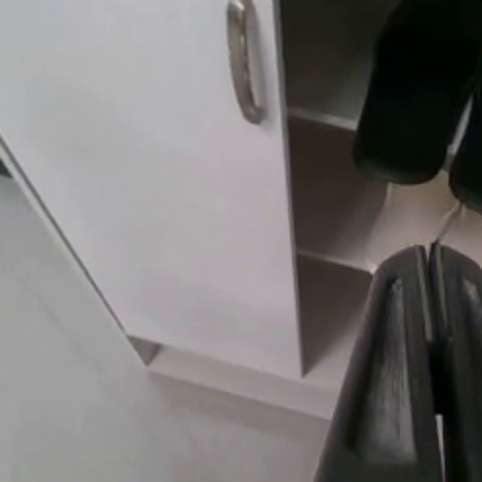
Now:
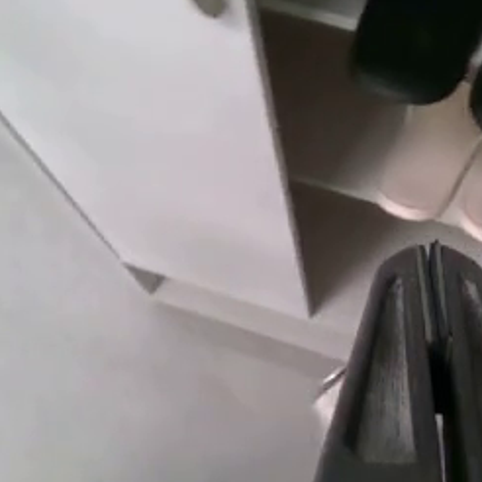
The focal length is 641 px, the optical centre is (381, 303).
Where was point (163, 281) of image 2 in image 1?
[160, 350]
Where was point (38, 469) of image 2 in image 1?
out of view
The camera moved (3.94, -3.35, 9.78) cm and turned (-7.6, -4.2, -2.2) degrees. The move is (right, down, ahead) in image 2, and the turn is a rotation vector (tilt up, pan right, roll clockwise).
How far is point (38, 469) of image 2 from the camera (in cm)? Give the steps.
Match in image 1: out of view, so can't triangulate
Depth ≈ 84.2 cm
